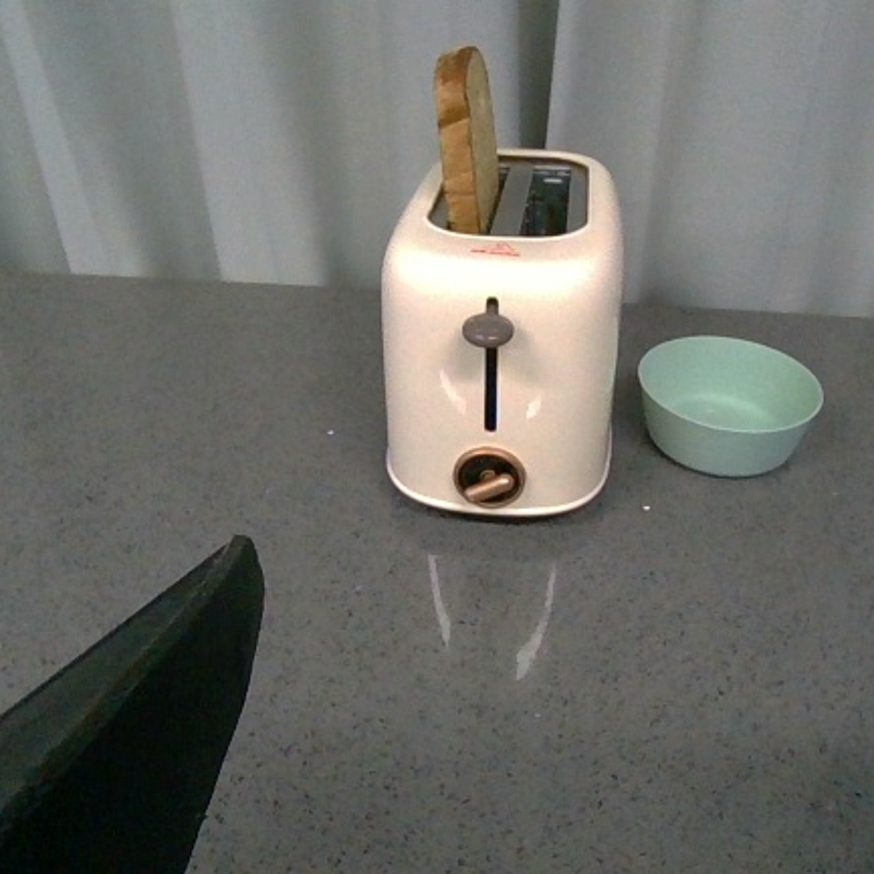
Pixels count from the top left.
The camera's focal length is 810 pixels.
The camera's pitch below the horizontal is 34 degrees.
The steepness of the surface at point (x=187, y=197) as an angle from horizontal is 84 degrees.
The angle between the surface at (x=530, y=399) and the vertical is 2 degrees.
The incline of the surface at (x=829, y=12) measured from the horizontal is 87 degrees.
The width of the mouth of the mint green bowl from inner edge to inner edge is 11.8 cm.
